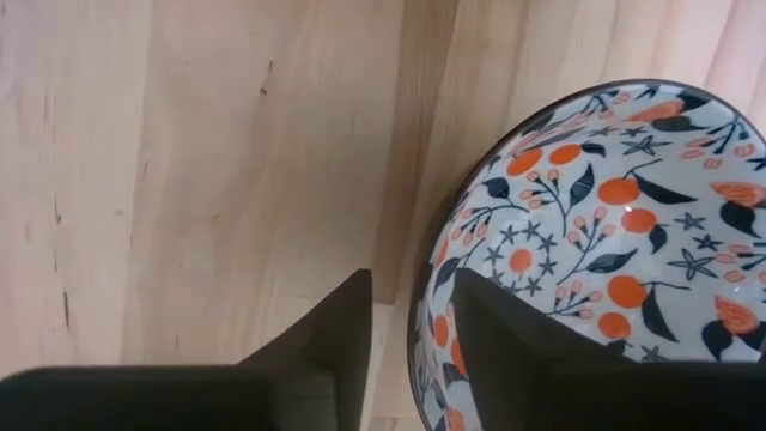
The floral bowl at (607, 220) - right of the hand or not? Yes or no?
yes
